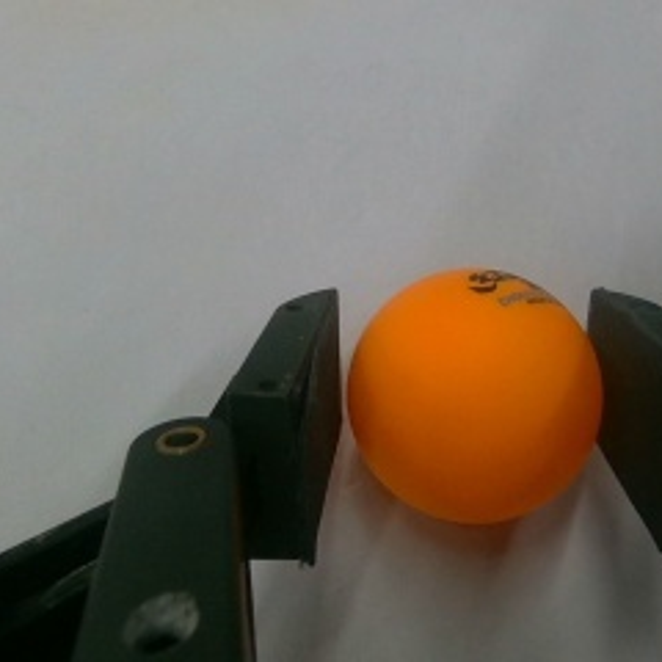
Report the depth value at the orange ball located at <473, 401>. Approx. 7 cm.
What width must the gripper clear to close on the orange ball located at <473, 401>? Approx. 3 cm.
